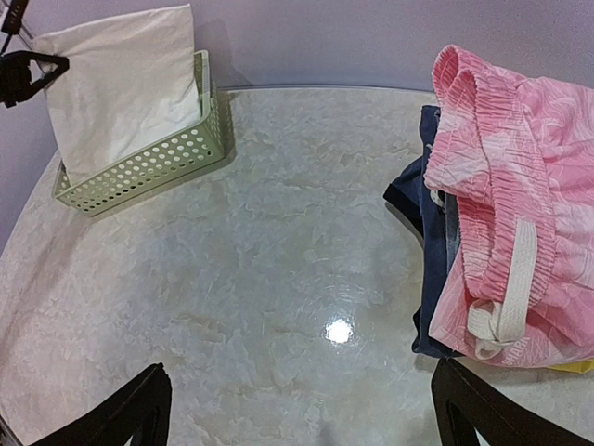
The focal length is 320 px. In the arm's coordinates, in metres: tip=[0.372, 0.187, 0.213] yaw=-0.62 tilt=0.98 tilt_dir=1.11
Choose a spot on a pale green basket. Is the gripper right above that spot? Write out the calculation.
Pale green basket: pixel (195, 148)
Going straight down, the gripper lands at: (353, 385)
Gap right in the image ≈ -0.175 m
Gap up in the image ≈ 0.289 m
Image right, in the arm's axes = (cos(yaw), sin(yaw)) = (cos(-0.62), sin(-0.62)) = (0.814, -0.581)
Image up, in the arm's axes = (-sin(yaw), cos(yaw)) = (0.581, 0.814)
Move = gap right × image right + gap up × image up = -0.175 × (0.814, -0.581) + 0.289 × (0.581, 0.814) = (0.025, 0.337) m
New position = tip + move = (0.372, 0.187) + (0.025, 0.337) = (0.397, 0.524) m
Length of the move = √(0.025² + 0.337²) = 0.338 m
Lined up (within 0.02 m)? 0.338 ≥ 0.02, so no
